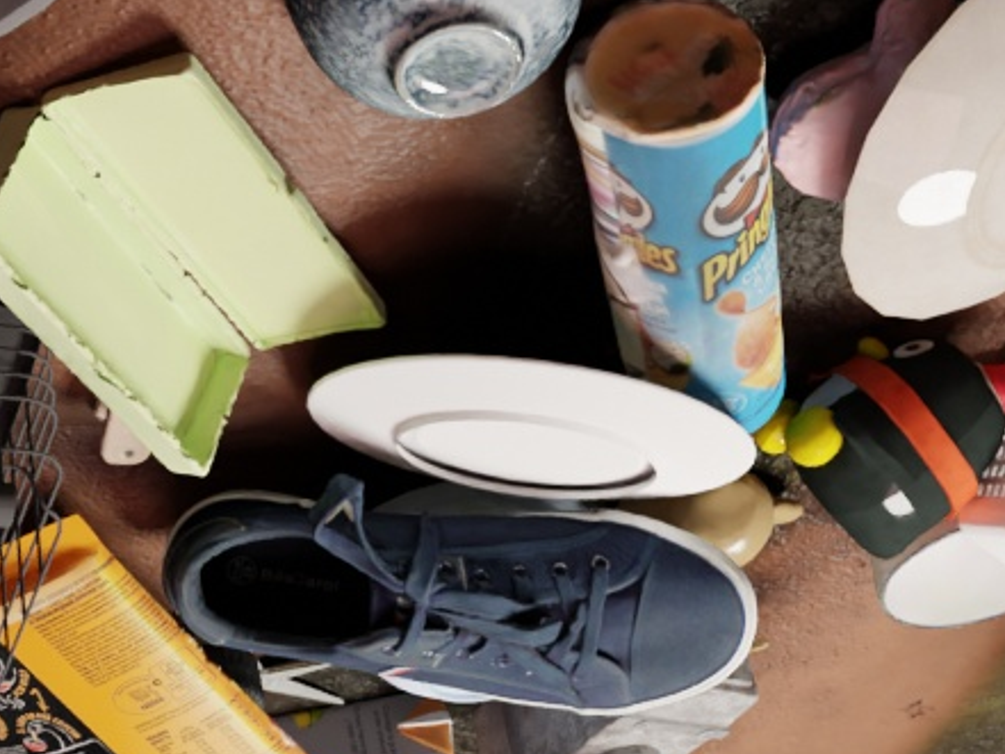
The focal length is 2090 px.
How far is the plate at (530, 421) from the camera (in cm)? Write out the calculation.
Opposite edges: (310, 392), (753, 466)
Actual size ≈ 20.9 cm
Apparent size = √((753 − 310)² + (466 − 392)²) = 449 px
Distance from the camera = focal length × actual size / apparent size = 2090 × 20.9 / 449 = 97.3 cm
